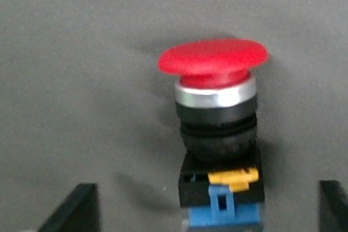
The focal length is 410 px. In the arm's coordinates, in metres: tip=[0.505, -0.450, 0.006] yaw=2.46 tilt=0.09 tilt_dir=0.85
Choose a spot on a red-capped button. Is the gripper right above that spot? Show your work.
Red-capped button: pixel (214, 149)
Going straight down, the gripper lands at: (210, 211)
Gap right in the picture ≈ 0.004 m
Gap up in the picture ≈ 0.035 m
Picture right, in the arm's axes = (cos(yaw), sin(yaw)) = (cos(2.46), sin(2.46)) = (-0.777, 0.630)
Picture up, in the arm's axes = (-sin(yaw), cos(yaw)) = (-0.630, -0.777)
Move = gap right × picture right + gap up × picture up = 0.004 × (-0.777, 0.630) + 0.035 × (-0.630, -0.777) = (-0.025, -0.025) m
New position = tip + move = (0.505, -0.450) + (-0.025, -0.025) = (0.480, -0.475) m
Distance to move = √((-0.025)² + (-0.025)²) = 0.035 m
Lined up (within 0.02 m)? 0.035 ≥ 0.02, so no
